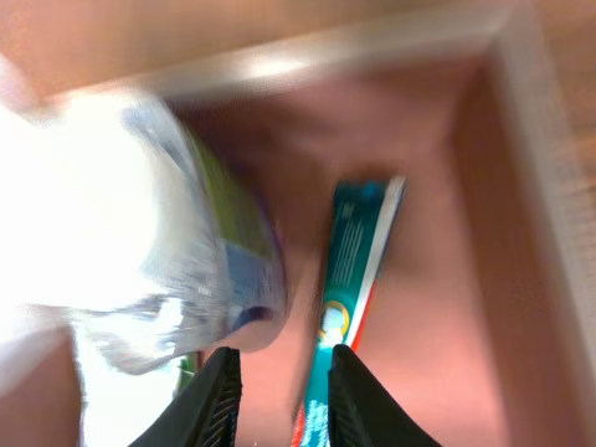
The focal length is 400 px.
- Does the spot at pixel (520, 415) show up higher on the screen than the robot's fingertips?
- No.
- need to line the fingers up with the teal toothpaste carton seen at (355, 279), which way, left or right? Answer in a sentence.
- It's right for the teal toothpaste carton seen at (355, 279).
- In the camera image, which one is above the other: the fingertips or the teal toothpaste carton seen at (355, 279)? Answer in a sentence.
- The teal toothpaste carton seen at (355, 279) appears above the fingertips in the camera image.
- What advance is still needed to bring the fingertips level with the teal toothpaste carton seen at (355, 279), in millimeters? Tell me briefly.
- Looks like 79 millimeters.
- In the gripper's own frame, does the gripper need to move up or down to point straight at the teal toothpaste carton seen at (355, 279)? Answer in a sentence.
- In the end effector's frame, the vertical direction toward the teal toothpaste carton seen at (355, 279) is down.
